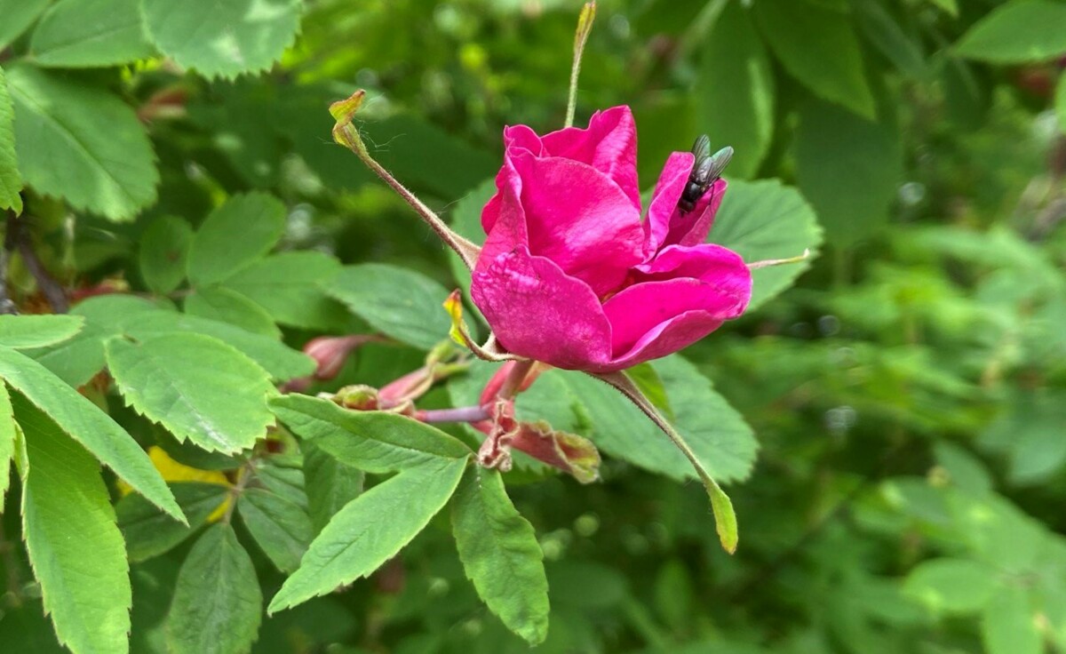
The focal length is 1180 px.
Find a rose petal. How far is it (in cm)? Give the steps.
Position in the image: (568, 221)
Opposite edges: (505, 187), (640, 259)
Apparent span = √((640 − 505)² + (259 − 187)²) = 153 px
Actual span ≈ 1.5 cm
Depth = focal length × actual span ÷ apparent span = 1180 × 1.5 ÷ 153 = 11.6 cm
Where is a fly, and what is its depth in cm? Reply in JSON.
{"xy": [703, 171], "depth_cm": 12.3}
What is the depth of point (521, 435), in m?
0.13
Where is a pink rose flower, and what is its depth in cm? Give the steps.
Position in the image: (599, 251)
Opposite edges: (497, 190), (719, 324)
Apparent span = √((719 − 497)² + (324 − 190)²) = 259 px
Actual span ≈ 2.5 cm
Depth = focal length × actual span ÷ apparent span = 1180 × 2.5 ÷ 259 = 11.4 cm
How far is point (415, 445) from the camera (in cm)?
12.5
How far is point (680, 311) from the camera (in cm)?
11.5
